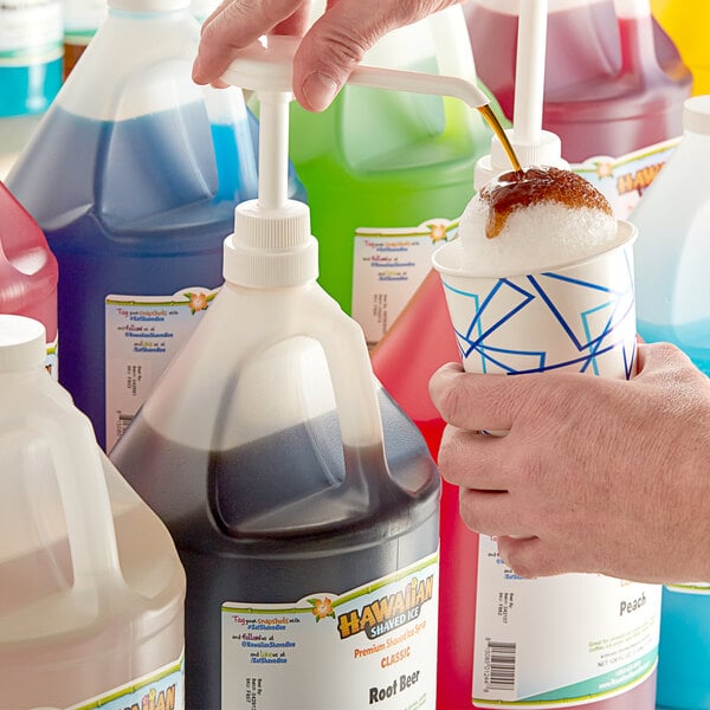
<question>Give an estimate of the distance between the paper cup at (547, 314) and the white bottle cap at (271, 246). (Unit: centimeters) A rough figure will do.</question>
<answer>Straight line: 14 cm.</answer>
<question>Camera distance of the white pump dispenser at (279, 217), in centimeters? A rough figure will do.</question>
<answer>103 cm or so.</answer>
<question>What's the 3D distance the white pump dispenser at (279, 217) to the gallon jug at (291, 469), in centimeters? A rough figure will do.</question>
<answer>The distance is about 12 cm.</answer>
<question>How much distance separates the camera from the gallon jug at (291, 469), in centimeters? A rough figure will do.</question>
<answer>It's 103 cm away.</answer>
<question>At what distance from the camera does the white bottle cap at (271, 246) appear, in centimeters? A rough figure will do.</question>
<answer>Approximately 103 cm.</answer>
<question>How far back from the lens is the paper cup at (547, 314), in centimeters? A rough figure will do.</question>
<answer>I'd estimate 95 cm.</answer>
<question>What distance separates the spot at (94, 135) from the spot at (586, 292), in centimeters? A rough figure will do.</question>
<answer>Around 31 cm.</answer>
